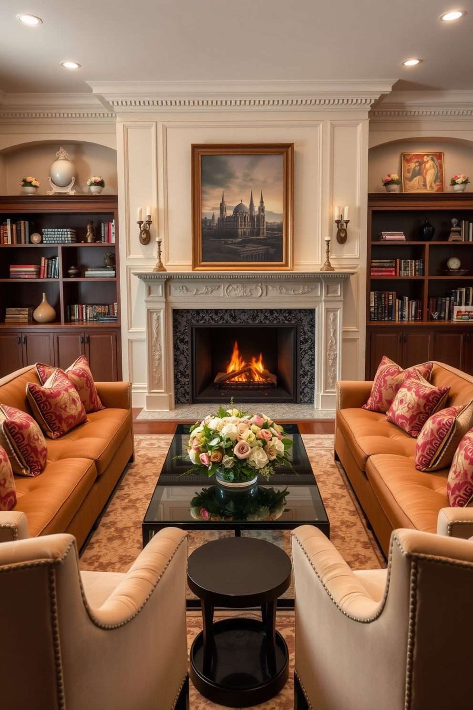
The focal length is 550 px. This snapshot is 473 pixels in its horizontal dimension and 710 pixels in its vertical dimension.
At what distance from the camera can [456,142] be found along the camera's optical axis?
5777 millimetres

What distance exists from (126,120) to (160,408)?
2762 millimetres

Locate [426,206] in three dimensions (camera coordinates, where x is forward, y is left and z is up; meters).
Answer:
(5.48, -1.90, 1.48)

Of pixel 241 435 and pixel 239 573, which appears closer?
pixel 239 573

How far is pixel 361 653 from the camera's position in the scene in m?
1.23

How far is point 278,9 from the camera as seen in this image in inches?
144

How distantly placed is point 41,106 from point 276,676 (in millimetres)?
5496

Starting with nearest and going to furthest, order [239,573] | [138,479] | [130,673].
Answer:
[130,673], [239,573], [138,479]

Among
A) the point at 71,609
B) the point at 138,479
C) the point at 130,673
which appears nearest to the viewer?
the point at 71,609

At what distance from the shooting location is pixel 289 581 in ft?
5.87

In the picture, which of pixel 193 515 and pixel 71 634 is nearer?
pixel 71 634

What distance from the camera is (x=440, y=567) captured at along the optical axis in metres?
1.03

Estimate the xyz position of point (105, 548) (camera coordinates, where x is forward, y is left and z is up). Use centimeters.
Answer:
(273, 65, -96)

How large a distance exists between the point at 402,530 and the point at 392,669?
11.9 inches

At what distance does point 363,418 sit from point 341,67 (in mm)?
3084

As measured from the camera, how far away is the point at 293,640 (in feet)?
6.82

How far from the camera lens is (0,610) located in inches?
39.8

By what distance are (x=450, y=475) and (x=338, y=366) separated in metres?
3.25

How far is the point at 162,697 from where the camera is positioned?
1.49 metres

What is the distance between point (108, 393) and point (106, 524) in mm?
1129

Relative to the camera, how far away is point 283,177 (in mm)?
5254

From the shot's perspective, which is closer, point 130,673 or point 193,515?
point 130,673

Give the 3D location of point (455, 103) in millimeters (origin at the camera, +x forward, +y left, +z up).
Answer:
(5414, -2161, 2481)
